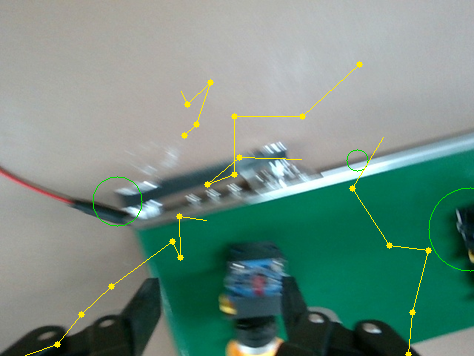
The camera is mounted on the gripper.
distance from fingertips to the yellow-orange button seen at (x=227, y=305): 1.0 inches
